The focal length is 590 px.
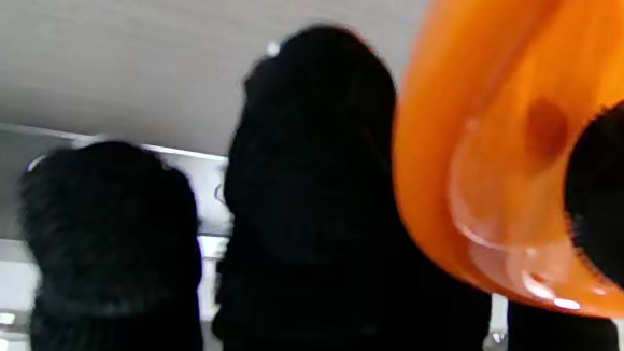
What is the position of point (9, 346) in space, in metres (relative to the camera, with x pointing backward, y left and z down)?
(-0.294, 0.143, 0.081)

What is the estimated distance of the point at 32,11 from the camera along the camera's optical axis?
0.19 m

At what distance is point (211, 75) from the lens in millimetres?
226

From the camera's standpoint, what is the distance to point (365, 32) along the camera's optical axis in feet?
0.58

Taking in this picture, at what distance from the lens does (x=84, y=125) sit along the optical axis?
31.5 centimetres

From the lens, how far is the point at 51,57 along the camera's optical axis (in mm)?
225

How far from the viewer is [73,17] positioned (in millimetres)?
190

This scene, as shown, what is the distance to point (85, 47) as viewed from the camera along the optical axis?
21.3 cm

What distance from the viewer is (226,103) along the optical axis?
257 mm

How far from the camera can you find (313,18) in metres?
0.17
